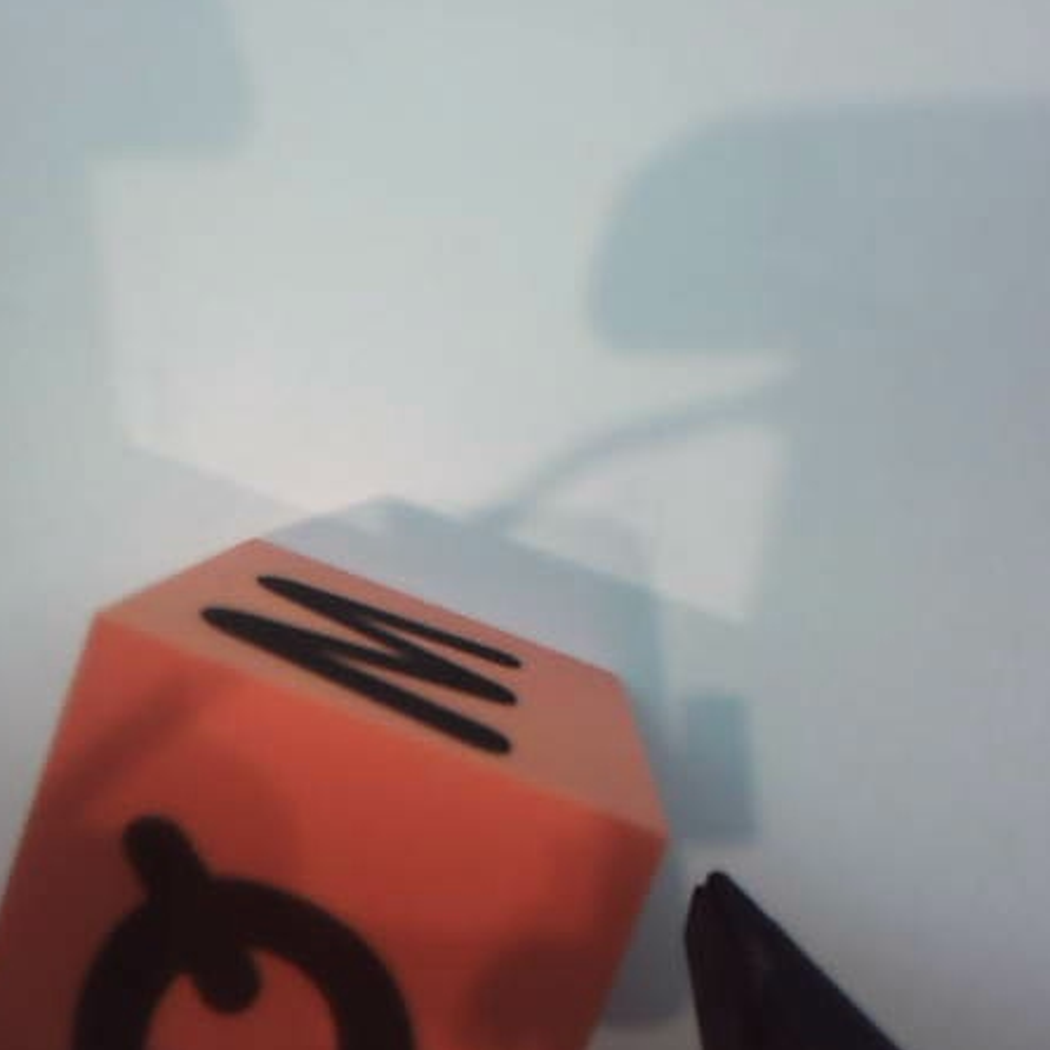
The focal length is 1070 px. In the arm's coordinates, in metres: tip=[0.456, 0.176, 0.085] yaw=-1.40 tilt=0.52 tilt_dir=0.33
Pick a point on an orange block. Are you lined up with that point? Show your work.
Orange block: pixel (347, 827)
Where the gripper would land: (299, 912)
Gap right in the image ≈ 0.006 m
Gap up in the image ≈ 0.009 m
Image right, in the arm's axes = (cos(yaw), sin(yaw)) = (cos(-1.40), sin(-1.40)) = (0.170, -0.985)
Image up, in the arm's axes = (-sin(yaw), cos(yaw)) = (0.985, 0.170)
Move = gap right × image right + gap up × image up = 0.006 × (0.170, -0.985) + 0.009 × (0.985, 0.170) = (0.010, -0.004) m
Goal = tip + move = (0.456, 0.176) + (0.010, -0.004) = (0.466, 0.172) m
Distance to move = √(0.010² + (-0.004)²) = 0.011 m
Lined up (within 0.02 m)? 0.011 < 0.02, so yes
